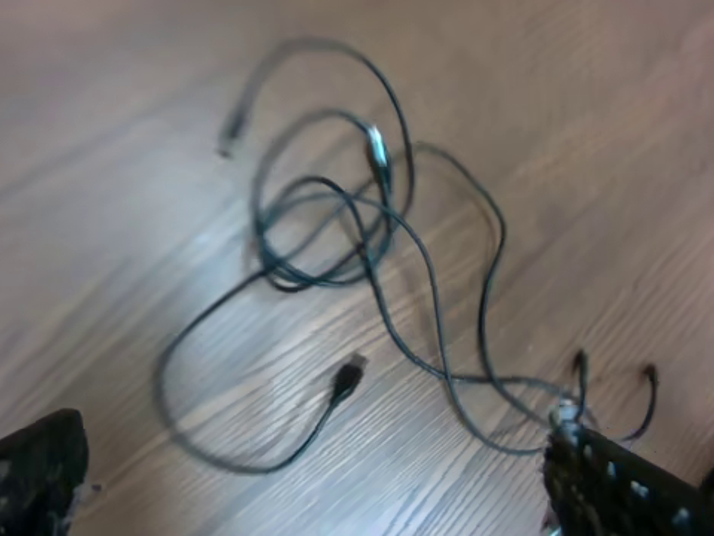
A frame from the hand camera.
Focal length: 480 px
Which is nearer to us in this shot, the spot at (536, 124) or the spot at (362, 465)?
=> The spot at (362, 465) is the nearer one.
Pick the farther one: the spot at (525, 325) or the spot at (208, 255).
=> the spot at (525, 325)
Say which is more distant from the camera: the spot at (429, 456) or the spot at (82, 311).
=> Probably the spot at (429, 456).
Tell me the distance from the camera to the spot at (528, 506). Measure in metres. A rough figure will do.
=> Roughly 0.44 metres.
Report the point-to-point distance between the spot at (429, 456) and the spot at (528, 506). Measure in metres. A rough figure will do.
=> Somewhere around 0.11 metres.
